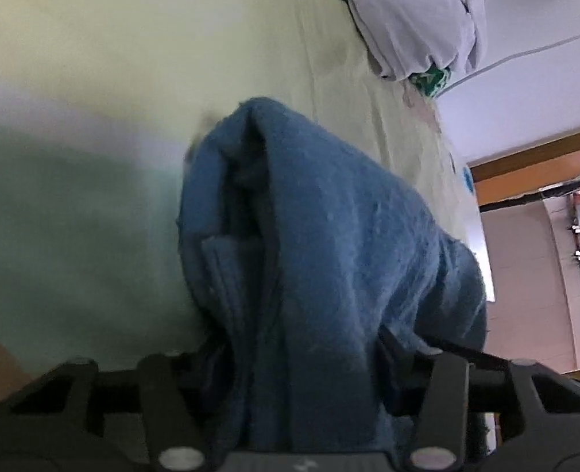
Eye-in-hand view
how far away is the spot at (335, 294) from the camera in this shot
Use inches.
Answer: 4.7 inches
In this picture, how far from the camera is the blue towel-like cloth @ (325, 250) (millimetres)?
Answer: 121 millimetres
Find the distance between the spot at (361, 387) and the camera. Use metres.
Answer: 0.116 metres
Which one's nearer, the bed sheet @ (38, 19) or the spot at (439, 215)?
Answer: the bed sheet @ (38, 19)
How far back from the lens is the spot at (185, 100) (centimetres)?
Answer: 18.8 centimetres
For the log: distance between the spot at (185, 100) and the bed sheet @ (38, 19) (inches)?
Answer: 3.1 inches
